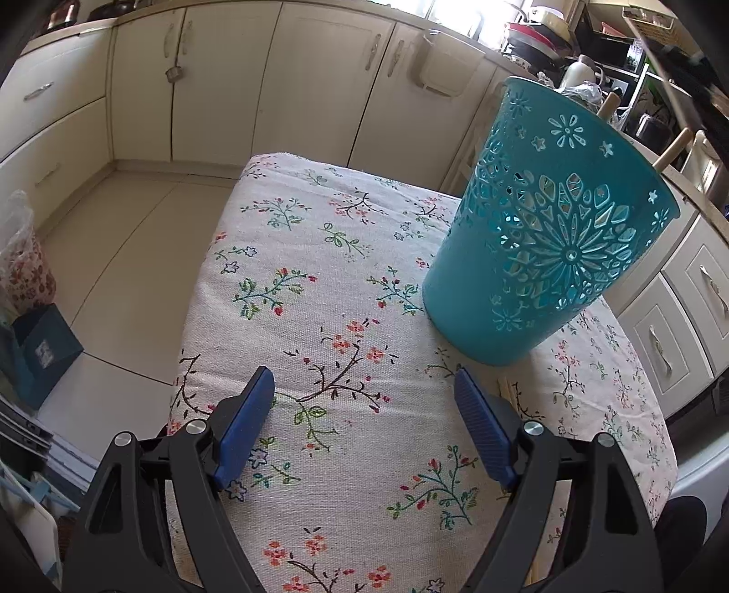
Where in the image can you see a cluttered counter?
(569, 49)

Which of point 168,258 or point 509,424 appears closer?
point 509,424

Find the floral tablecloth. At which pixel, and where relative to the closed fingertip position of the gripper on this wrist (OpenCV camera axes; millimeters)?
(318, 283), offset (-27, -43, 45)

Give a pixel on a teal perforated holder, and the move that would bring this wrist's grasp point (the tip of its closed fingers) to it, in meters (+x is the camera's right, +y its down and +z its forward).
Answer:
(551, 237), offset (0.085, -0.061, -0.028)

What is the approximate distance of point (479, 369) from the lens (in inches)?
6.71

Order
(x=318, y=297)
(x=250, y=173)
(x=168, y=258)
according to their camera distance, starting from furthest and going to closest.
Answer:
(x=168, y=258)
(x=250, y=173)
(x=318, y=297)

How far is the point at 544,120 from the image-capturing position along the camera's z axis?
8.2 cm

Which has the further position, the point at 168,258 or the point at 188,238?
the point at 188,238

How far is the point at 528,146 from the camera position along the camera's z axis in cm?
9.5

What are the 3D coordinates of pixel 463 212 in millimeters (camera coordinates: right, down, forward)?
(59, -49, 151)

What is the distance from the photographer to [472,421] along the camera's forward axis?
0.324ft

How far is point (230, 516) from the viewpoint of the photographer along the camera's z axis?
77mm

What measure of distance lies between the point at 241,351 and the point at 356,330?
66 millimetres

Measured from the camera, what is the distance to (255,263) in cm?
16.9

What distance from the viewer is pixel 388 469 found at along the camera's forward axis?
0.11 meters

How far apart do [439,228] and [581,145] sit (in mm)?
199

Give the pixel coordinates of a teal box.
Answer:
(41, 346)

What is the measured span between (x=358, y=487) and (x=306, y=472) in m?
0.02

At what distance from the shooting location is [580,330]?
24.2cm

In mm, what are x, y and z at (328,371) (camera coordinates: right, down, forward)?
(-17, 38, 139)

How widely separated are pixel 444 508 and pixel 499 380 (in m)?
0.10
